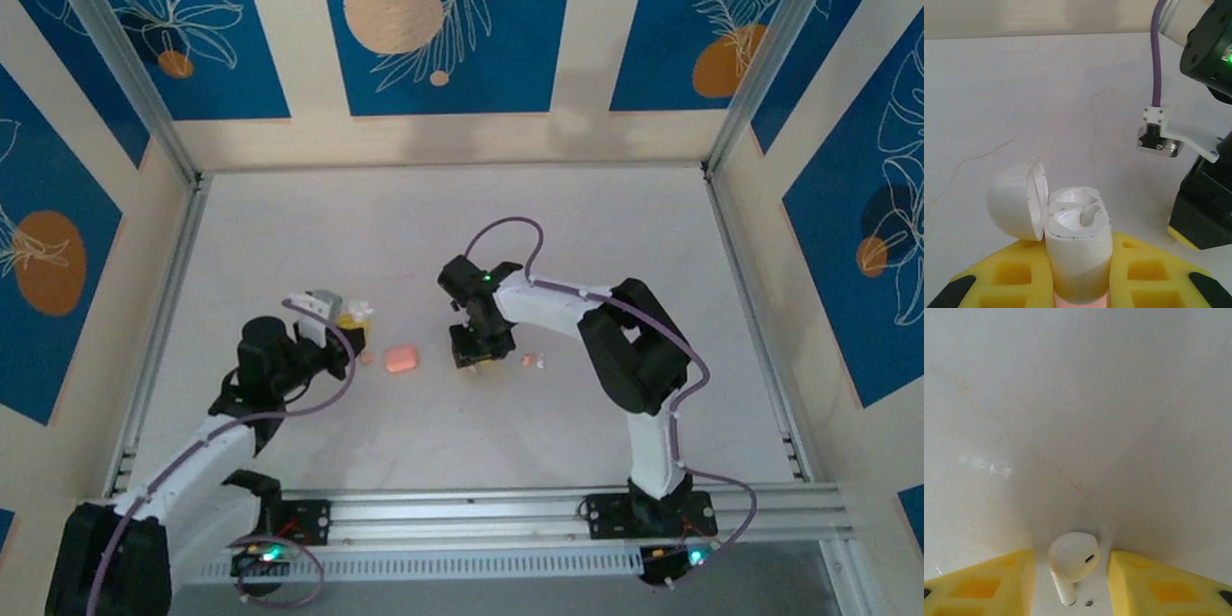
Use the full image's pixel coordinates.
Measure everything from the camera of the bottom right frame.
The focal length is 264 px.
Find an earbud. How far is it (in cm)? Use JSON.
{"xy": [1072, 555], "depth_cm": 8.2}
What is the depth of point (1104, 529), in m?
0.086
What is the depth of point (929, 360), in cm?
7.3
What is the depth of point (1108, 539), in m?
0.088
